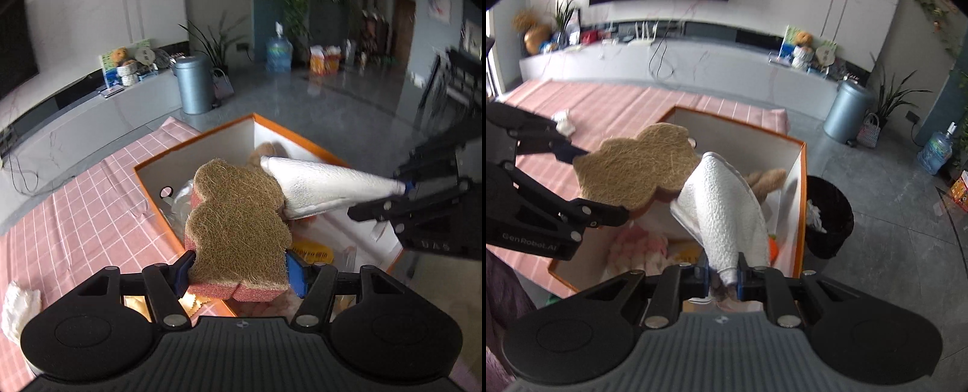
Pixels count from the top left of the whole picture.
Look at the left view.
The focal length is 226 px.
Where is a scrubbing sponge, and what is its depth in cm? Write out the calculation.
Pixel: (238, 217)
Edges: (185, 225), (291, 236)
Size in pixels = √((291 - 185)² + (236 - 225)²) = 107 px
Real size ≈ 6.6 cm
Distance from the camera = focal length × real size / size in pixels = 226 × 6.6 / 107 = 13.9 cm
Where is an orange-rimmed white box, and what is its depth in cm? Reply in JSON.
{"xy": [211, 151], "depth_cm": 31.3}
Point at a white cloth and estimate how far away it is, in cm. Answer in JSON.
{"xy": [325, 187], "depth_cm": 17.2}
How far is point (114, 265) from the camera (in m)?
0.277
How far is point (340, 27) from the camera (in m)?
2.092
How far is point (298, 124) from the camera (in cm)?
131.7
